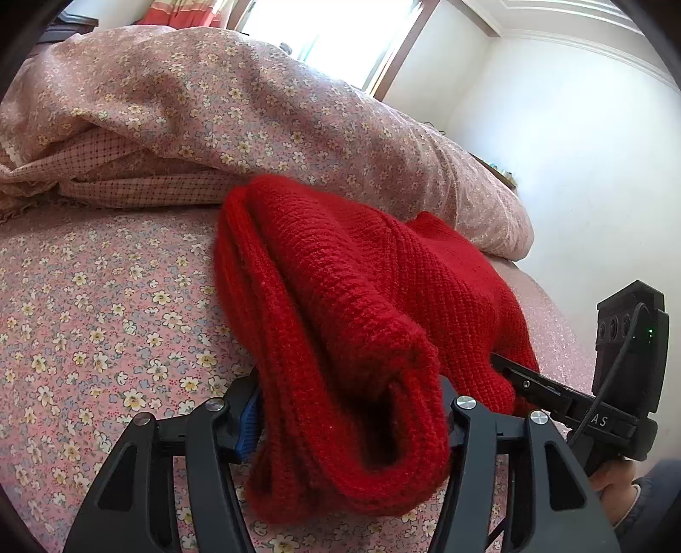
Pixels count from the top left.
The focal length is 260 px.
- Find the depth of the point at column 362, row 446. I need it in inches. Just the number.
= 2.9
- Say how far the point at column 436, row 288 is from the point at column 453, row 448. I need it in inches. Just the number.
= 3.3
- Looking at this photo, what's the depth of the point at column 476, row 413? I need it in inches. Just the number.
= 2.7
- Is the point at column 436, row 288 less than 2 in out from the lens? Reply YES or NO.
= NO
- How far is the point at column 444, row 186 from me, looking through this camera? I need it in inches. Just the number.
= 12.7
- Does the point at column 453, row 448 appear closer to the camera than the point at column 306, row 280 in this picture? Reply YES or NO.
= YES
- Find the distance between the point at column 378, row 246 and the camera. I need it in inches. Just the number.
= 5.5
